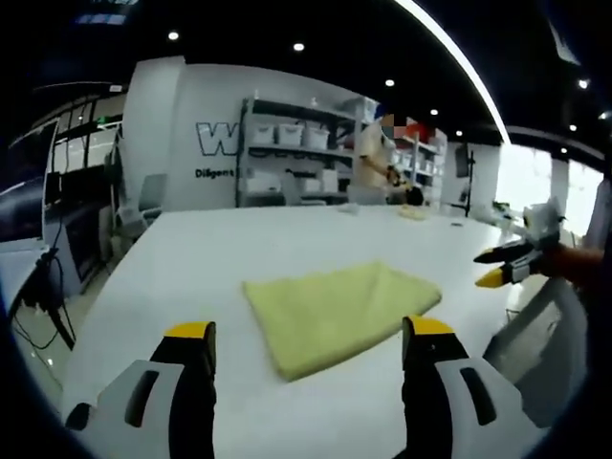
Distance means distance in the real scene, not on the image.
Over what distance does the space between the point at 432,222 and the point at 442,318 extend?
1.050 meters

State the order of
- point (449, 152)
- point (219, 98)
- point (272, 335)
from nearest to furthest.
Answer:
point (272, 335) → point (219, 98) → point (449, 152)

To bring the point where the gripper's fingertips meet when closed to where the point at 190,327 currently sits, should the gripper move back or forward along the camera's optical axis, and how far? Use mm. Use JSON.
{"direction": "back", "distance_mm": 40}

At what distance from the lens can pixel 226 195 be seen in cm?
255.1

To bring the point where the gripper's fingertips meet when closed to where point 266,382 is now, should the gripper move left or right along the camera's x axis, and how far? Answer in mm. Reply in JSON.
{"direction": "left", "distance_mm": 50}

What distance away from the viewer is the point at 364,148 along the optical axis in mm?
1576

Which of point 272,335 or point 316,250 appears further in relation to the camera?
point 316,250

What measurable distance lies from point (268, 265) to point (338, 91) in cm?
350.6

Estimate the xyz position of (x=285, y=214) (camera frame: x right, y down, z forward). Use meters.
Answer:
(-0.128, -0.072, 1.032)

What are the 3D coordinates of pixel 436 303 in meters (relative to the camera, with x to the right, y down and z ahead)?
(0.264, 0.157, 0.346)

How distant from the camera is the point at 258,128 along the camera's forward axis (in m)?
2.017

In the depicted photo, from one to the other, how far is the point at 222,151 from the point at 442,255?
2639mm

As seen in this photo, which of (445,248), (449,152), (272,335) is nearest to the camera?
(272,335)

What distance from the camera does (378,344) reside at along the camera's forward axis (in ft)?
0.838

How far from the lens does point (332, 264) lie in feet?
1.699

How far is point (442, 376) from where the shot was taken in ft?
0.157

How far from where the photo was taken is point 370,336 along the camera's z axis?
0.272 meters

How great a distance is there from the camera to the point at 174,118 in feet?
6.164

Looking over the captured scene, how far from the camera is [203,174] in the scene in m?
2.319

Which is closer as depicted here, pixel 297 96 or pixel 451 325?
pixel 451 325

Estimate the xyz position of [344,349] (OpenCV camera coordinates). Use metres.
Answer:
(0.048, 0.169, 0.246)

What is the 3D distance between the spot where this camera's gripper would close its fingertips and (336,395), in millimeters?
153

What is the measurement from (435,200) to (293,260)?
490.0 cm

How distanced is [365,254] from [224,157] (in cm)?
245.0

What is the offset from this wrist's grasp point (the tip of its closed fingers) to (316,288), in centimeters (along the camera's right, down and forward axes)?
(1.6, 6.9, 27.3)

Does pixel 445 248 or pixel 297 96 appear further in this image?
pixel 297 96

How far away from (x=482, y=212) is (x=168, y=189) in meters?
4.591
